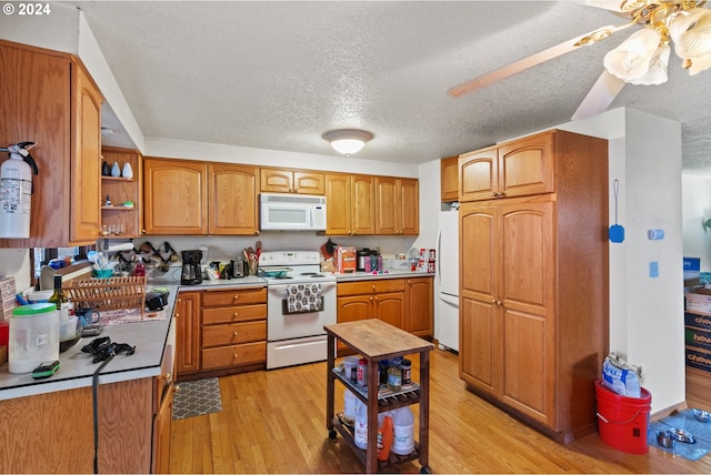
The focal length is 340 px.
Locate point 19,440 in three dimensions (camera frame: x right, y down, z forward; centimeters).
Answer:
(-116, 70, 117)

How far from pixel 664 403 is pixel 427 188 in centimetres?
309

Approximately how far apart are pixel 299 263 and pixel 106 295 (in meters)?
2.17

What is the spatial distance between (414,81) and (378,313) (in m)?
2.69

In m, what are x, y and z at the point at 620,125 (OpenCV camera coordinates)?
(1.88, -0.79, 2.40)

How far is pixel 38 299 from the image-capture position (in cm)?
161

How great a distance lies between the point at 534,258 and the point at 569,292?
0.30 m

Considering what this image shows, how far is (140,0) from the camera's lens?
137 cm

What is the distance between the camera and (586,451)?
2164 mm

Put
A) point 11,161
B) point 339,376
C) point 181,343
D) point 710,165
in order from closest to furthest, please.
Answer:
1. point 11,161
2. point 339,376
3. point 181,343
4. point 710,165

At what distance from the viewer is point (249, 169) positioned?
3689mm

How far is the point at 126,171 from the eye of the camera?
2.86 metres

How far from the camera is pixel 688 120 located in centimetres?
269

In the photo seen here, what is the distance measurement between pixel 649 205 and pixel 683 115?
30.8 inches

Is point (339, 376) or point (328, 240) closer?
point (339, 376)

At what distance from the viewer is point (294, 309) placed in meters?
3.44

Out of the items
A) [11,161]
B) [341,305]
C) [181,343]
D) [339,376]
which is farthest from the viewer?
[341,305]

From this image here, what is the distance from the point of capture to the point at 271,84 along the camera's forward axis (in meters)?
2.14

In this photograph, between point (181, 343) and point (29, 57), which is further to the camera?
point (181, 343)

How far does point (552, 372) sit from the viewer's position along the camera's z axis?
2.21 metres

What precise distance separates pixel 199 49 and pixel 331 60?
675mm

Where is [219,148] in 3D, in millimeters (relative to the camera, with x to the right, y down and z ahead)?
(-1442, -948, 3582)

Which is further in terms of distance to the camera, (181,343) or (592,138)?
(181,343)
